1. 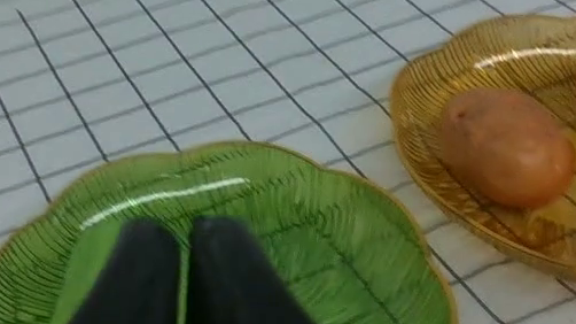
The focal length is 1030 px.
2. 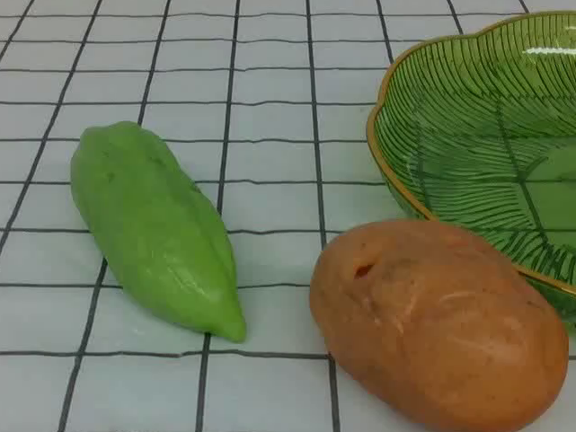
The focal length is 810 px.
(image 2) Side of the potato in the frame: right.
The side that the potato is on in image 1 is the right.
